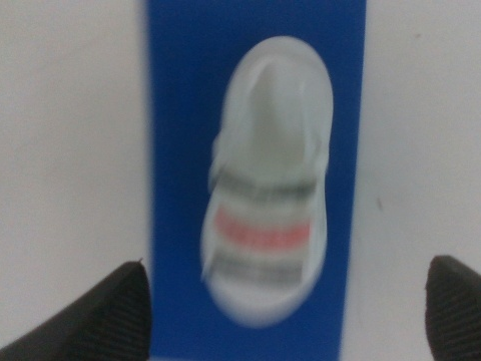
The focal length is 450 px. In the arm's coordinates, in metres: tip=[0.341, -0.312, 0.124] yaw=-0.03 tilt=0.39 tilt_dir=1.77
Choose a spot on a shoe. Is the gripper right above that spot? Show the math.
Shoe: at (243, 255)
Where the gripper would land: (301, 241)
Error right in the picture: about -0.027 m
Error up in the picture: about -0.006 m
Picture right, in the arm's axes = (cos(yaw), sin(yaw)) = (cos(-0.03), sin(-0.03)) = (1.000, -0.030)
Picture up, in the arm's axes = (-sin(yaw), cos(yaw)) = (0.030, 1.000)
Move = error right * picture right + error up * picture up = -0.027 * (1.000, -0.030) + (-0.006) * (0.030, 1.000) = (-0.027, -0.005) m
New position = tip + move = (0.341, -0.312) + (-0.027, -0.005) = (0.314, -0.317) m
Length of the move = sqrt((-0.027)^2 + (-0.005)^2) = 0.027 m
Lined up (within 0.02 m)? 0.027 >= 0.02, so no
